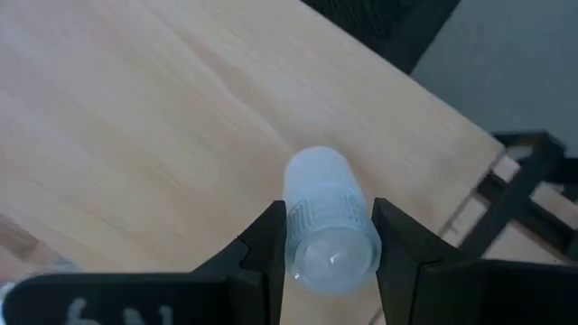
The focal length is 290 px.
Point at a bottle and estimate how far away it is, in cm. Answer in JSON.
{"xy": [334, 242], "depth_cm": 8.1}
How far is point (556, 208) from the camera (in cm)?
28.0
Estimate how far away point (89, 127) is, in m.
0.161
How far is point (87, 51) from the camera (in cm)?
15.8
